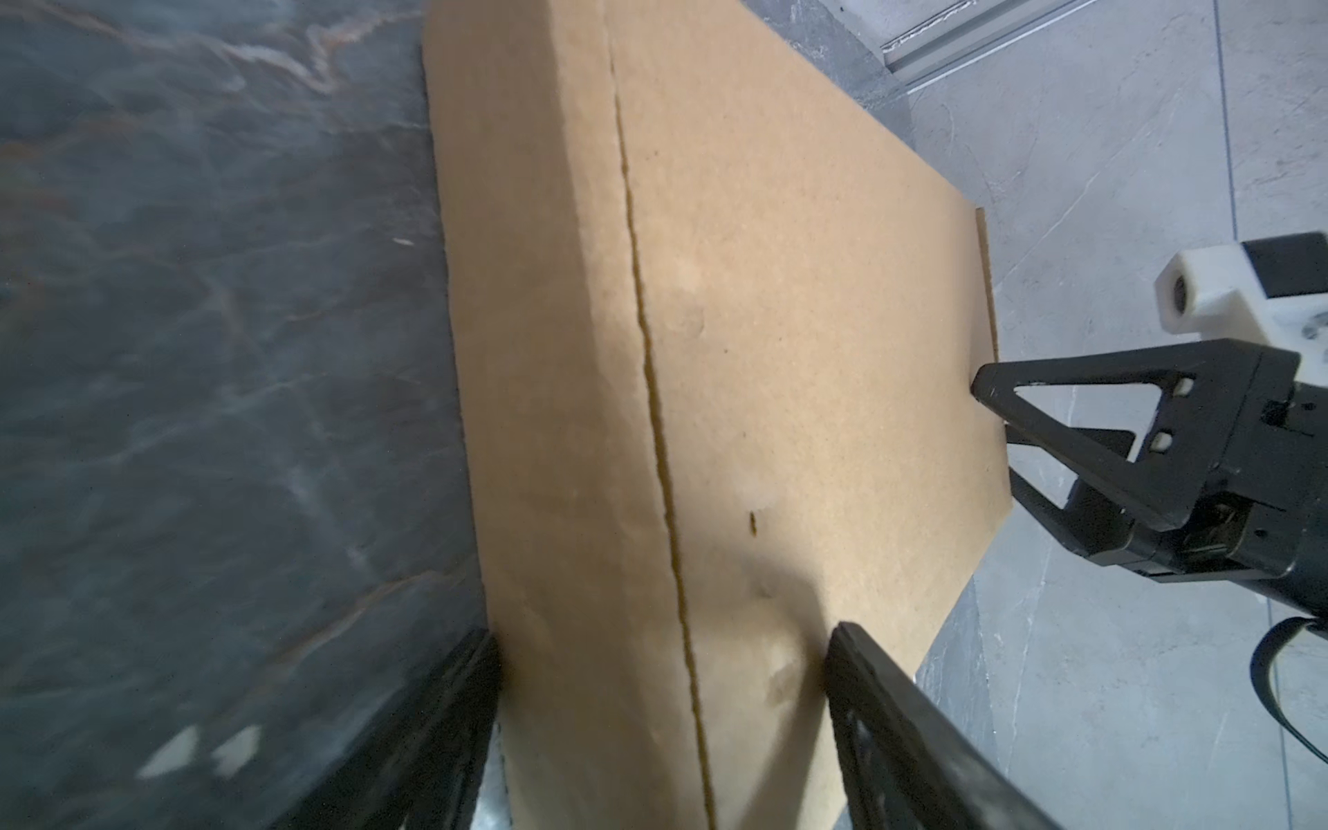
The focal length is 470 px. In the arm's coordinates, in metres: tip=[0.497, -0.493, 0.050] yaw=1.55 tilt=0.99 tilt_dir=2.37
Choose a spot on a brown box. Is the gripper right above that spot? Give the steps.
Brown box: pixel (721, 324)
Where the gripper would land: (659, 661)
Gap right in the image ~ -0.007 m (measured parallel to the ground, though from here the point appears right of the landing spot)
Gap up in the image ~ 0.060 m
Image right, in the arm's axes = (cos(yaw), sin(yaw)) = (cos(1.55), sin(1.55)) = (0.021, 1.000)
Image up, in the arm's axes = (-sin(yaw), cos(yaw)) = (-1.000, 0.021)
Move = gap right * image right + gap up * image up = -0.007 * (0.021, 1.000) + 0.060 * (-1.000, 0.021) = (-0.060, -0.006) m
Goal = tip + move = (0.497, -0.493) + (-0.060, -0.006) = (0.437, -0.499) m
Length of the move = sqrt((-0.060)**2 + (-0.006)**2) = 0.060 m
Lined up (within 0.02 m)? 0.060 >= 0.02, so no
